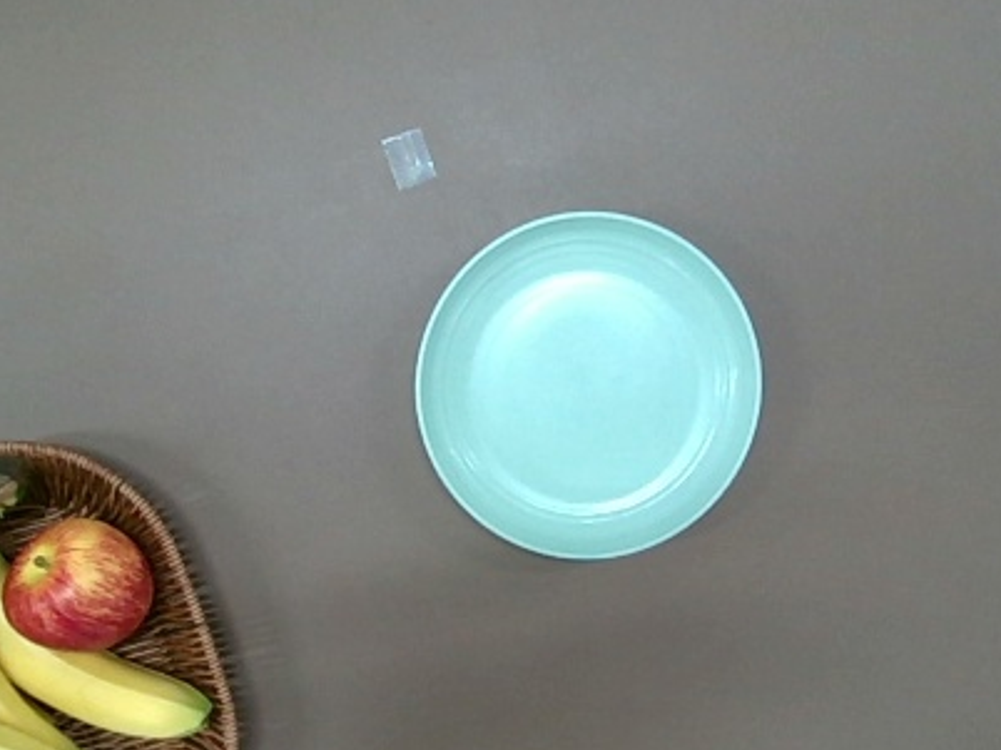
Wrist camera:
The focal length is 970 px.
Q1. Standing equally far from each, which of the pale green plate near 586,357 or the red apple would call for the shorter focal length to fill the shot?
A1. The pale green plate

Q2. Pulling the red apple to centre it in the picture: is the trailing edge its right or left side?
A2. Left

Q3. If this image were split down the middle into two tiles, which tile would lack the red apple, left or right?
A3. Right

